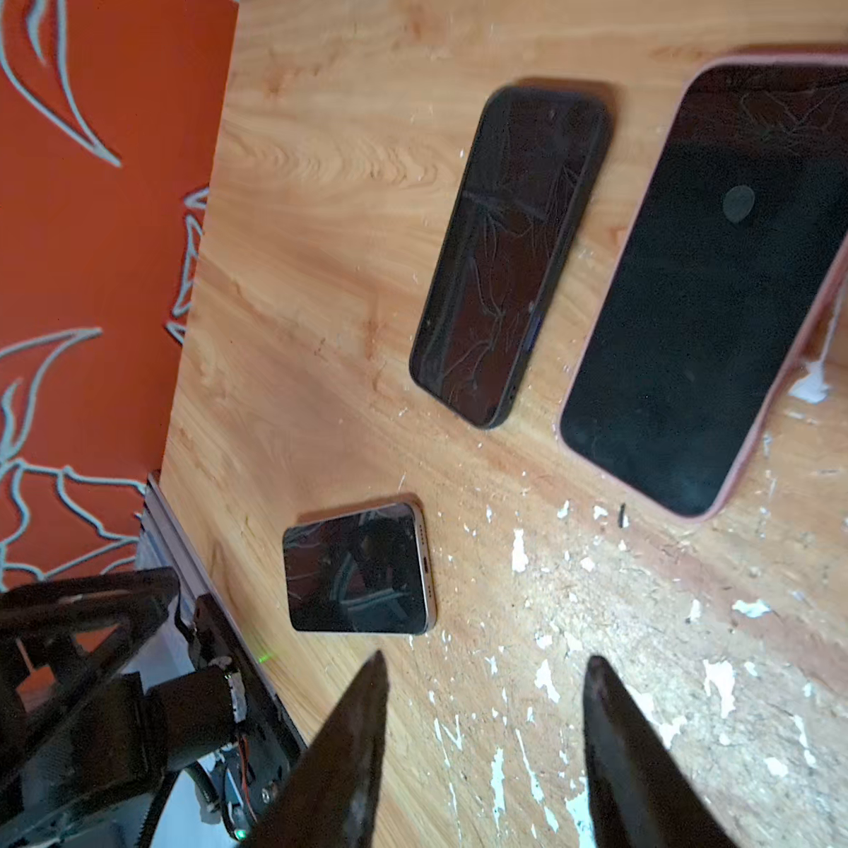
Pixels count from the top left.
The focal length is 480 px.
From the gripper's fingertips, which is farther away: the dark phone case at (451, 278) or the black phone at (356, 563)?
the black phone
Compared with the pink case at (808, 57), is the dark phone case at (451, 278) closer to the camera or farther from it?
farther
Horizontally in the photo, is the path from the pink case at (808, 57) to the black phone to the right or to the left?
left
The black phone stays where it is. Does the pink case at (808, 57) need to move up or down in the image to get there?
down
